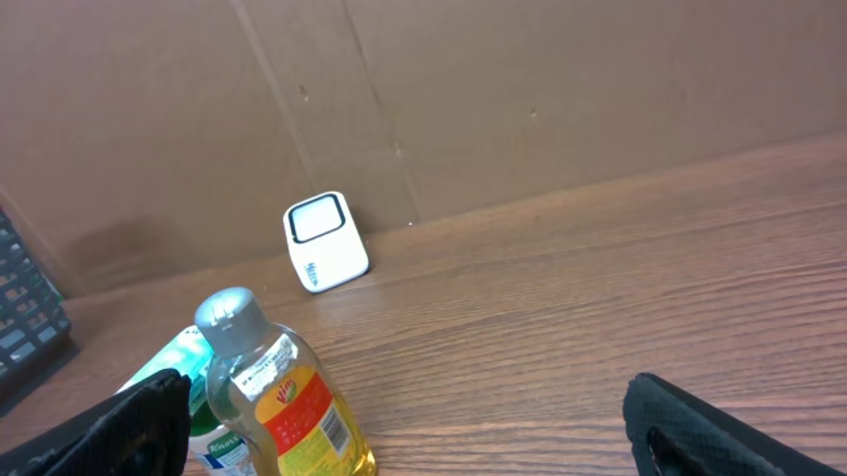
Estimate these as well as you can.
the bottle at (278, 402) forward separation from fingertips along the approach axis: 10 cm
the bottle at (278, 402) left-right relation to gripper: left
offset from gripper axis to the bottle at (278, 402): left by 8 cm, down by 10 cm
